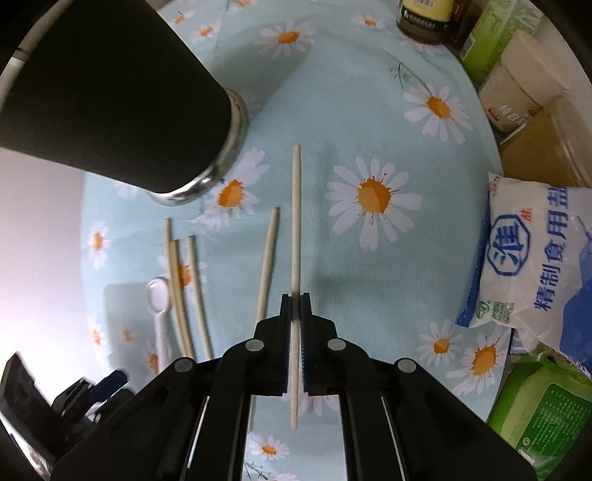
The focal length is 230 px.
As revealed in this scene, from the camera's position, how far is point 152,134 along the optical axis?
0.095m

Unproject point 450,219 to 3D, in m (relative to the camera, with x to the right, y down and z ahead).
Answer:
(0.106, -0.018, 0.127)

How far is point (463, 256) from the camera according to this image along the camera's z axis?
12.4cm

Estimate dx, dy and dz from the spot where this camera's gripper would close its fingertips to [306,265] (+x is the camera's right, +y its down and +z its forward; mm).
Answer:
(7, -24, 18)

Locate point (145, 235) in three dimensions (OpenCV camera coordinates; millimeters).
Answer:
(-136, -10, 177)

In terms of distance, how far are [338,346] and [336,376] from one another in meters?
0.012

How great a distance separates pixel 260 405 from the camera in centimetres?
15.2

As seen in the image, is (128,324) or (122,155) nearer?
(122,155)

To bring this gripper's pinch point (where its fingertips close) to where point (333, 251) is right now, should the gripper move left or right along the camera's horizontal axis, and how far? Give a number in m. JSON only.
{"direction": "right", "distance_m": 0.025}

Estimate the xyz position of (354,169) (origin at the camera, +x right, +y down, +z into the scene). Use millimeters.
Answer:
(41, -51, 142)

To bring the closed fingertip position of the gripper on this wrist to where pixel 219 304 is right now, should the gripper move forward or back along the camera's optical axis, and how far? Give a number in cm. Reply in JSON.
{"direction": "forward", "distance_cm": 3.0}

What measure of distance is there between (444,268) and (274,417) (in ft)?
0.576

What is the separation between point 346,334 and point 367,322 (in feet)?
0.053

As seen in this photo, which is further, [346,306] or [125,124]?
[346,306]

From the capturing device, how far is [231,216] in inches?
6.27

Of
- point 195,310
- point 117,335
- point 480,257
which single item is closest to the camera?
point 480,257

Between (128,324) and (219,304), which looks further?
(128,324)

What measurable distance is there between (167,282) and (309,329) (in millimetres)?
140

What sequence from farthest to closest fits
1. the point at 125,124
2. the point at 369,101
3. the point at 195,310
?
1. the point at 195,310
2. the point at 369,101
3. the point at 125,124

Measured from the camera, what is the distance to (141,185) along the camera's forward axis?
0.140 m

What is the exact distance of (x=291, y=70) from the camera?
15.3cm

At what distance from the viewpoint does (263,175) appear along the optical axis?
0.155 metres

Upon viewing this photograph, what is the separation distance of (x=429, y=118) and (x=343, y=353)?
0.168 m

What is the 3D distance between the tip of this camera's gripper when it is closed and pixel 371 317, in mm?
52

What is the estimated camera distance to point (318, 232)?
0.146 meters

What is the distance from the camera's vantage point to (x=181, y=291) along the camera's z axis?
16.7cm

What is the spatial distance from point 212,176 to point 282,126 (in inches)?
2.56
